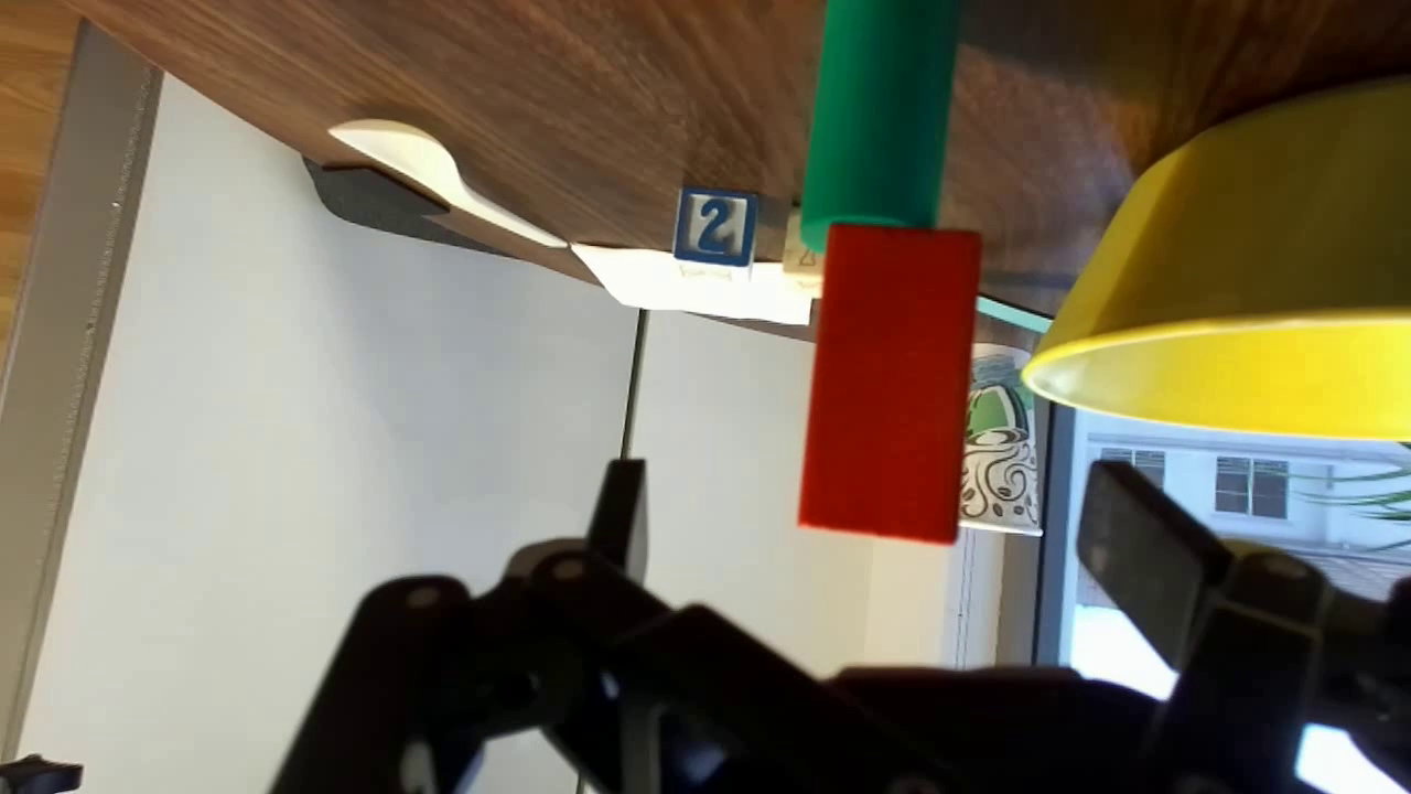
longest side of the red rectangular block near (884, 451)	0.059 m.
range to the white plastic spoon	0.293 m.
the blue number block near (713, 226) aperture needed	0.030 m.
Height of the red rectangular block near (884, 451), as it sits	0.117 m.
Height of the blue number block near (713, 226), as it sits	0.028 m.
